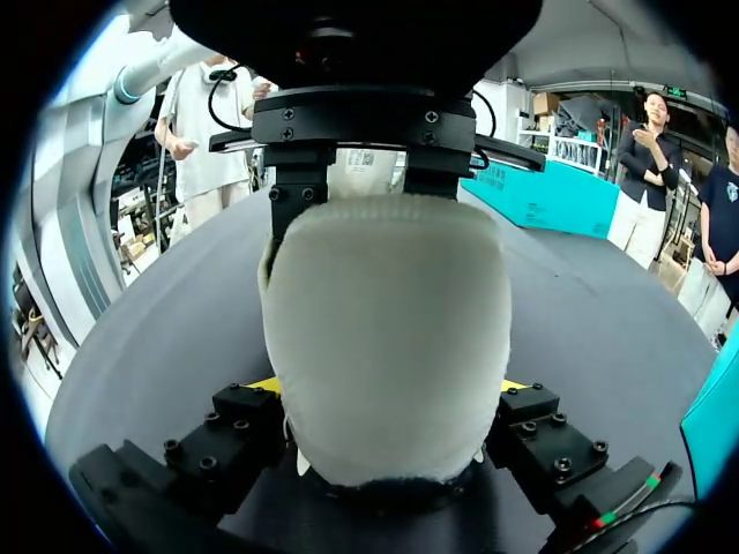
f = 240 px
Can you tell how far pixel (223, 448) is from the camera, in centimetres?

4 cm

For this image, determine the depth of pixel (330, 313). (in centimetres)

5 cm

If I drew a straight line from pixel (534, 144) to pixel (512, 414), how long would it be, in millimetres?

5071 mm

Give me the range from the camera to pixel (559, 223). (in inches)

15 in

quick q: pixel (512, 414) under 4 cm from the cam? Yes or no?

no

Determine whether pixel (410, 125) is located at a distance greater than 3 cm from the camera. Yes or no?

yes

